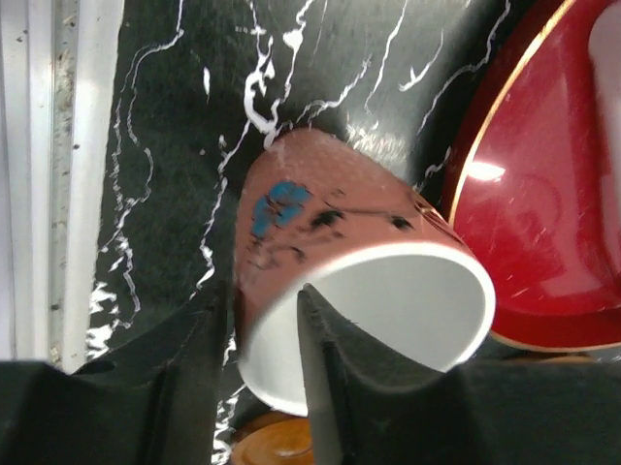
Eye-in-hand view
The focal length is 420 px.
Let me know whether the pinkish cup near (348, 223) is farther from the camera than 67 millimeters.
yes
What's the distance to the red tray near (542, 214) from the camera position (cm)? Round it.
The depth is 26 centimeters.
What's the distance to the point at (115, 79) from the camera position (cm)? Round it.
16 centimeters.
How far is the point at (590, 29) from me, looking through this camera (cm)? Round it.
20 centimeters or so.
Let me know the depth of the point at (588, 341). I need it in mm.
The depth is 323 millimeters.
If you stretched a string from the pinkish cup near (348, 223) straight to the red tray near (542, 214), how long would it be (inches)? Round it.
About 8 inches, straight-line.
